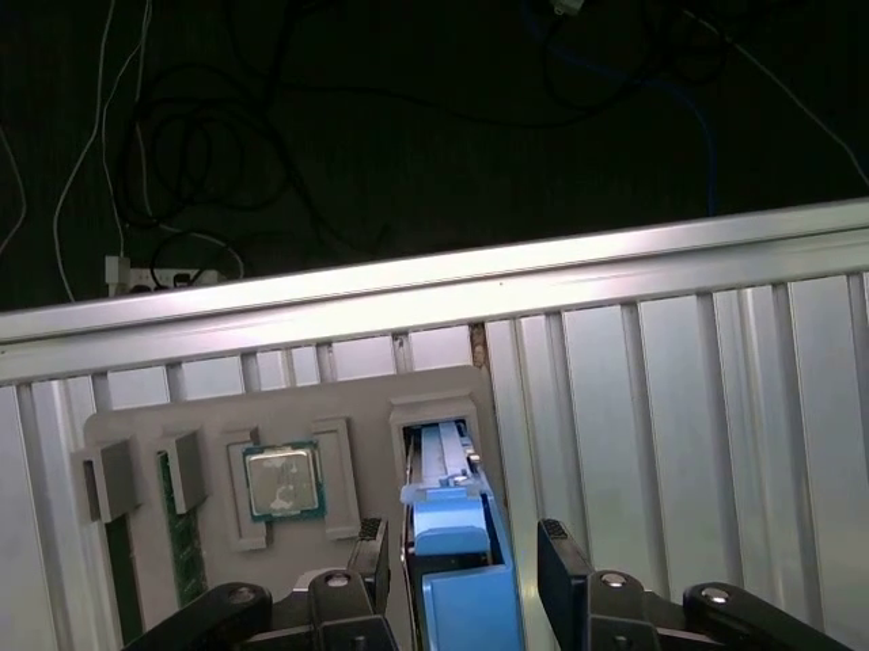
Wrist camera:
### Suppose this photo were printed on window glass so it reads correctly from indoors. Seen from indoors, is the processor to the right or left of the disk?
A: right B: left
B

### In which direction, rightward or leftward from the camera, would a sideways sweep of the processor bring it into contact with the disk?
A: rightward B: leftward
A

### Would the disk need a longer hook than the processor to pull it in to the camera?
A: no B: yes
A

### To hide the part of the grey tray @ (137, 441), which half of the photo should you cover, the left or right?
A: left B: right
A

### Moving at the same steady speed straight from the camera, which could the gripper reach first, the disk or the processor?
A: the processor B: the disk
B

